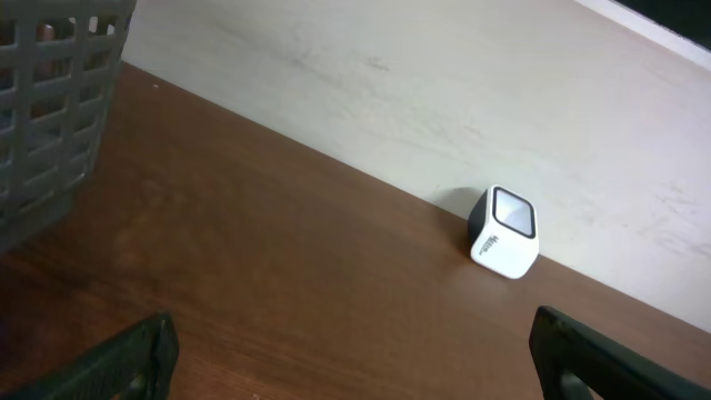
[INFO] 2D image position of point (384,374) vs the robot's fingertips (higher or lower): lower
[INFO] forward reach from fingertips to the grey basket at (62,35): 14 cm
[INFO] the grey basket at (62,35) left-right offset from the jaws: left: 16 cm
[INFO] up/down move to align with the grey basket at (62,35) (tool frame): up: 7 cm
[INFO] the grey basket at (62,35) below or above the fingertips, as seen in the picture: above
